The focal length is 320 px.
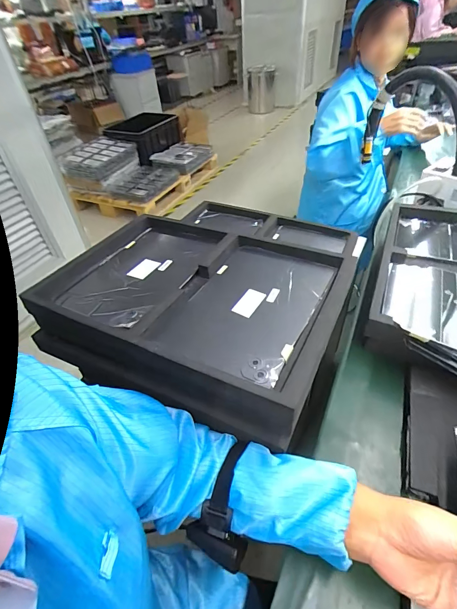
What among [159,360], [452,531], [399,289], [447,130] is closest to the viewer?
[452,531]

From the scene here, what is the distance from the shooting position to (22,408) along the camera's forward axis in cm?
22.9

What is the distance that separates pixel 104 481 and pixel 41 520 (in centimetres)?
6.1

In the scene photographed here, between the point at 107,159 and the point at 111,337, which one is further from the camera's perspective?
the point at 107,159

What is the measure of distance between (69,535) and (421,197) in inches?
38.84

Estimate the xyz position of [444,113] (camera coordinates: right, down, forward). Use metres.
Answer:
(0.983, -0.867, 1.466)

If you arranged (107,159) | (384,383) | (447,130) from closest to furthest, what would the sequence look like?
(384,383), (447,130), (107,159)

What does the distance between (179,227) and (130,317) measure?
24.7 cm

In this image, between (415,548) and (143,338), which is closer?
(415,548)

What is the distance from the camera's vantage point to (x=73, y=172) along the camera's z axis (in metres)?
2.015

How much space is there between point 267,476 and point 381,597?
0.167 m

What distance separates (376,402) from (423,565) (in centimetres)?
22.4

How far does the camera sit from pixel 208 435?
39.0 centimetres

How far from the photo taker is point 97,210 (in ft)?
7.390

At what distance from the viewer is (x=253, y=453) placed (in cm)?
35.9

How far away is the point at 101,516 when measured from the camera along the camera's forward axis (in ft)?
0.847

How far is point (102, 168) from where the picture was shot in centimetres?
202.4

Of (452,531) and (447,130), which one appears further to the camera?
(447,130)

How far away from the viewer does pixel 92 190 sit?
209.7 centimetres

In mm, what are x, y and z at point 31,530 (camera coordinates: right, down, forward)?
(-124, 142, 203)

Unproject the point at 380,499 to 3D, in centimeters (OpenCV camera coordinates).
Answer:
(14.7, 18.8, 31.3)

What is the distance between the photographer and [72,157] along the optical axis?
197.4 centimetres

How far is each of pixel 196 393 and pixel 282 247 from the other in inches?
11.41
